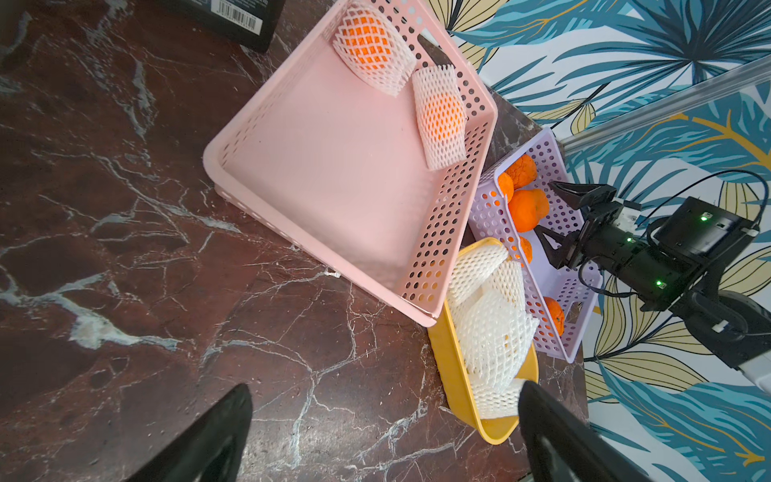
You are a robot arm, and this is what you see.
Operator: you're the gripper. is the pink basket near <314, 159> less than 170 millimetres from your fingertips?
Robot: Nope
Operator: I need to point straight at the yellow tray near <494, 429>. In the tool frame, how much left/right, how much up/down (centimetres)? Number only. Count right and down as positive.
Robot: 14.9, 29.0
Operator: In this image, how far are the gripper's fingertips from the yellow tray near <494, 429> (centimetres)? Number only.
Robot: 36.1
